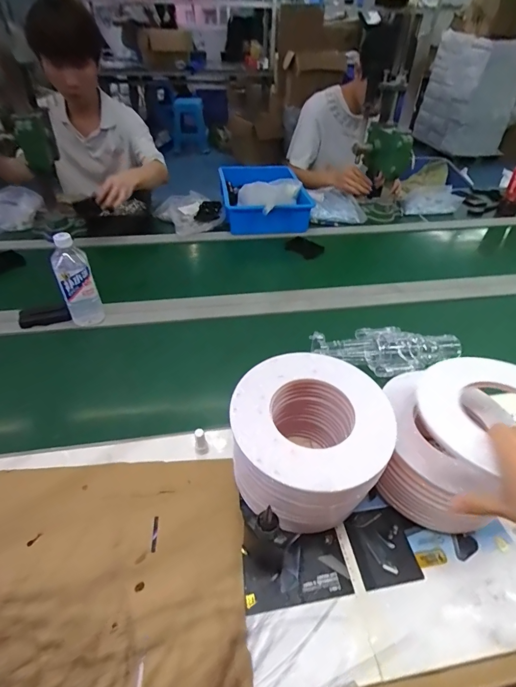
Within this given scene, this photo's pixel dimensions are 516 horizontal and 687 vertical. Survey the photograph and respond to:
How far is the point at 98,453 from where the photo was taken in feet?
1.85

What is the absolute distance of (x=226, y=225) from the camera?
1134 mm

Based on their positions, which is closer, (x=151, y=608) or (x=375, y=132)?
(x=151, y=608)

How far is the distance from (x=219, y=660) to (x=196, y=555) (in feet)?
0.36

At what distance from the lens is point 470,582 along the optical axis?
45.9 cm

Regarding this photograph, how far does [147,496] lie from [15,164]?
1.20 metres

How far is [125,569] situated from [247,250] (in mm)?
927

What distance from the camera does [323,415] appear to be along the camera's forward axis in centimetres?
54.6

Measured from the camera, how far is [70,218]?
3.743 ft

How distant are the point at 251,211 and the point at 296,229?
0.16 m

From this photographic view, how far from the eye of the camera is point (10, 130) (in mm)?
1115

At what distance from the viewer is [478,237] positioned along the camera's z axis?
4.401ft

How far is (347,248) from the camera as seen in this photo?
1.16 m

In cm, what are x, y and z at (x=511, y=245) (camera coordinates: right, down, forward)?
(96.0, -37.3, 138.3)

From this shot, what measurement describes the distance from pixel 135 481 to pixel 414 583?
0.40 meters

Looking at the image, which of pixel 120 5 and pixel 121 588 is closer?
pixel 121 588

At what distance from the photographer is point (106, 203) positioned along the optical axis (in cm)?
100.9

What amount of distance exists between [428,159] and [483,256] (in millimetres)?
638

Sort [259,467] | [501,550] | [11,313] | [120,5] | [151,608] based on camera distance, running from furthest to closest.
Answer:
[120,5] → [11,313] → [501,550] → [151,608] → [259,467]

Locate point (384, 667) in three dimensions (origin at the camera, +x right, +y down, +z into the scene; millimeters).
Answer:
(138, 353, 398)

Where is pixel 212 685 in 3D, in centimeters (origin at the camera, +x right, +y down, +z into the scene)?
(-4.8, 36.4, 38.8)

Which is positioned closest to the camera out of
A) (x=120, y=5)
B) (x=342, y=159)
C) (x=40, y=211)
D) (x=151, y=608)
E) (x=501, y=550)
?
(x=151, y=608)

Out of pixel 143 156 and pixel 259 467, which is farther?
pixel 143 156
